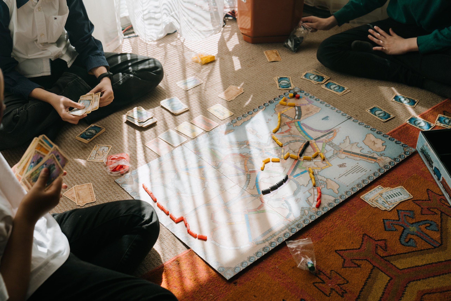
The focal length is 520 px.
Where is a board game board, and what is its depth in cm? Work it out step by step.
Position in the image: (240, 180)
Edges: (158, 212), (413, 149)
Span in pixels = √((413 - 158)² + (212 - 149)²) = 263 px
Actual span ≈ 68.0 cm
Distance from the camera = focal length · actual span / span in pixels = 520 · 68.0 / 263 = 134.4 cm
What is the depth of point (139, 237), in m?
1.065
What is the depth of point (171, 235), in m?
1.205
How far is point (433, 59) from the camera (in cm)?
155.2
